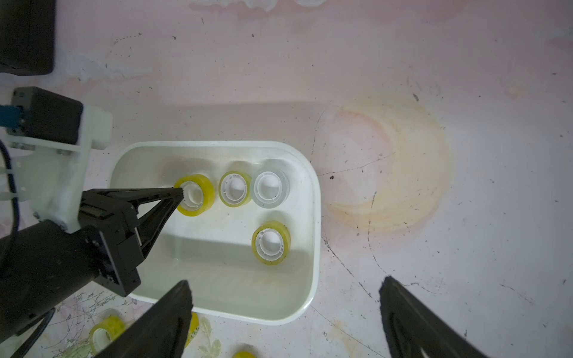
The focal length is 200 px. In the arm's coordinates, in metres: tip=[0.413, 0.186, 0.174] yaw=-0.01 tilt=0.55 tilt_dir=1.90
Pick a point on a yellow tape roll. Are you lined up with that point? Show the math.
Yellow tape roll: at (271, 236)
Spot straight below the gripper: (309, 227)
Gap right in the picture ~ -0.048 m
Gap up in the picture ~ -0.013 m
Picture right, in the arm's axes = (cos(yaw), sin(yaw)) = (cos(-0.01), sin(-0.01)) = (1.000, -0.010)
Picture up, in the arm's axes = (-sin(yaw), cos(yaw)) = (0.010, 1.000)
Move = gap right * picture right + gap up * picture up = -0.048 * (1.000, -0.010) + (-0.013) * (0.010, 1.000) = (-0.048, -0.013) m
Target = tip + move = (0.413, 0.186) + (-0.048, -0.013) = (0.365, 0.173) m
Distance to move = sqrt((-0.048)**2 + (-0.013)**2) = 0.050 m
Lined up (within 0.02 m)? 0.050 >= 0.02, so no
